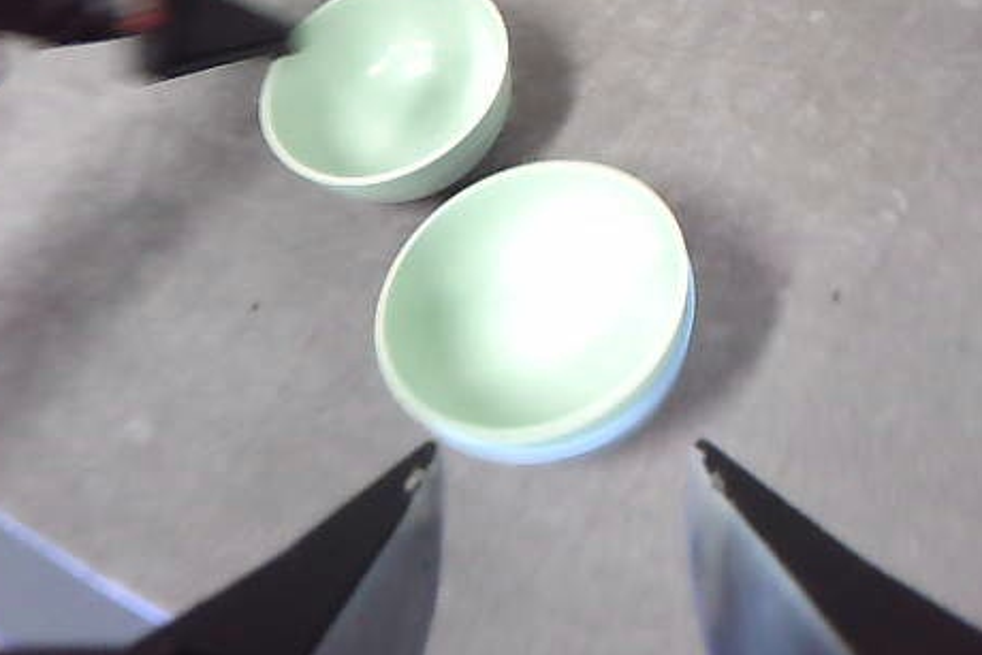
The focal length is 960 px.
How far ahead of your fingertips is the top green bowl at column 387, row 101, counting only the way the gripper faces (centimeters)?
43.2 cm
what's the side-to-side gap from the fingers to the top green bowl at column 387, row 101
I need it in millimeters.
101 mm left
